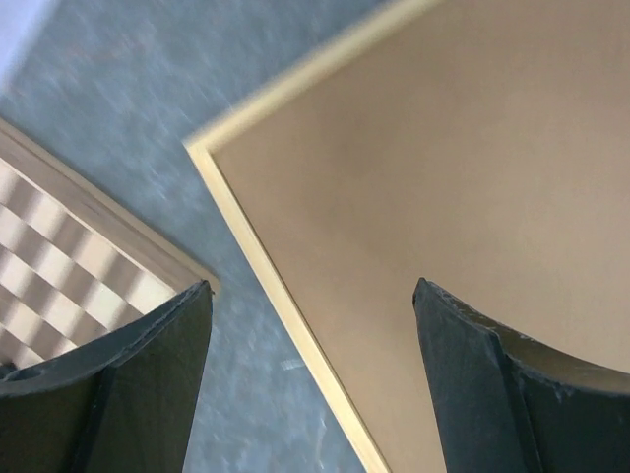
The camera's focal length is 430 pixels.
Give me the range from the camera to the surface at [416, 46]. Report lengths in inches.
Around 12.7 in.
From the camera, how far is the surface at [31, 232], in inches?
Approximately 14.7 in.
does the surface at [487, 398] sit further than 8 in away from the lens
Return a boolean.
false
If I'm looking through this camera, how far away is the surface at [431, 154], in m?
About 0.323 m from the camera.
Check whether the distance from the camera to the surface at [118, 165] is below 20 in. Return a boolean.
true
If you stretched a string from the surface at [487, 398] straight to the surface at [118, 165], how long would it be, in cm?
About 37.6 cm.
